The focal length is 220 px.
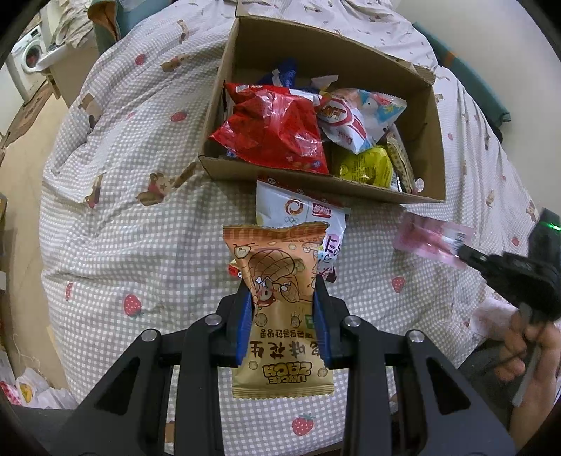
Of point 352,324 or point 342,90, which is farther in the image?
point 342,90

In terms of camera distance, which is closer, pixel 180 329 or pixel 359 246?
pixel 180 329

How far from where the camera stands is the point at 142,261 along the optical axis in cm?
17.8

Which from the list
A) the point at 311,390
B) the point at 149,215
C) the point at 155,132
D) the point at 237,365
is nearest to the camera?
the point at 237,365

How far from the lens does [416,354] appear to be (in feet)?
0.180

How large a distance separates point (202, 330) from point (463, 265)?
25.8 cm

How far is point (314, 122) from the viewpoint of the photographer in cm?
17.8

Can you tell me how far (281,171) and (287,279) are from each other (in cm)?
9.8

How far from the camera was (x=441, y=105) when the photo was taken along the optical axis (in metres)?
0.428

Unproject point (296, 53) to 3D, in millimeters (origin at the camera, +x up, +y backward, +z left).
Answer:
(222, -214, -19)

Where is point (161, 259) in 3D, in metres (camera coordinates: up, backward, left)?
(-0.033, -0.182, 0.115)

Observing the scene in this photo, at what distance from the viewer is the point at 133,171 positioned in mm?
213

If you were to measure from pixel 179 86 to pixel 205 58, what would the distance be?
0.272ft

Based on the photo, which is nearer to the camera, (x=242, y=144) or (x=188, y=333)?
(x=188, y=333)

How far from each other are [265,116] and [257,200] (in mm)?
72

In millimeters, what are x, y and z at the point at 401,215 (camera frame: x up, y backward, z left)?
(13, -280, -173)

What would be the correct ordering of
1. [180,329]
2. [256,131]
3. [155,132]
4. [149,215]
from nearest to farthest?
[256,131], [180,329], [149,215], [155,132]

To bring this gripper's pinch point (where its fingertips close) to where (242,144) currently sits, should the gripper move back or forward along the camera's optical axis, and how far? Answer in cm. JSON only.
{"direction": "forward", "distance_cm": 2.2}

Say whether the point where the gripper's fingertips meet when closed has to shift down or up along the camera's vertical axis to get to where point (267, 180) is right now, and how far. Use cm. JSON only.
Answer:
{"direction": "up", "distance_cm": 7.3}

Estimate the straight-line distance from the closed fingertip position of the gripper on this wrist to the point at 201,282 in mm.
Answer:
101

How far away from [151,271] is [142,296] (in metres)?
0.029

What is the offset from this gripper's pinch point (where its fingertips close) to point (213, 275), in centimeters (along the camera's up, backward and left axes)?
(-1.4, -6.8, 6.7)

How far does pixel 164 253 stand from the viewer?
183 mm

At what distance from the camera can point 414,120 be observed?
256mm

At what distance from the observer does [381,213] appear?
0.894ft

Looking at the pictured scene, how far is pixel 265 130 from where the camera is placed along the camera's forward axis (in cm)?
15.1

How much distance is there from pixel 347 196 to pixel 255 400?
0.258 meters
